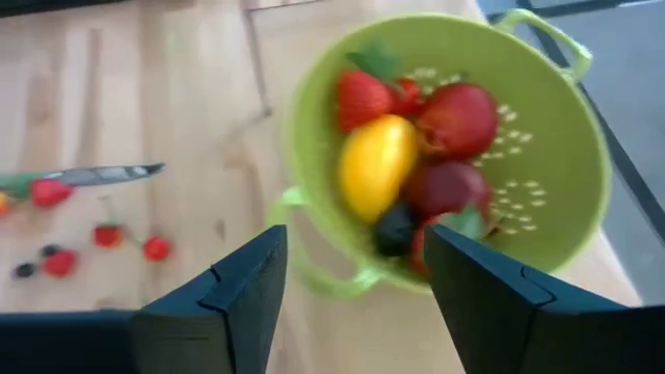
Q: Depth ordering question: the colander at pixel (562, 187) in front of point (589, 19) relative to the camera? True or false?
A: true
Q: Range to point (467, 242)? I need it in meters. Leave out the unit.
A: 0.092
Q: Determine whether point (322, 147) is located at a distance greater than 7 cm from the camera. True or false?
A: true
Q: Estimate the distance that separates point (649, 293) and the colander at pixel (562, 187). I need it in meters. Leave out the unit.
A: 1.468
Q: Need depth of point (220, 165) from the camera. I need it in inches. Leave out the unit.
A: 15.2
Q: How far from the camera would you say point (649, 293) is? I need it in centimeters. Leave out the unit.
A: 117.7
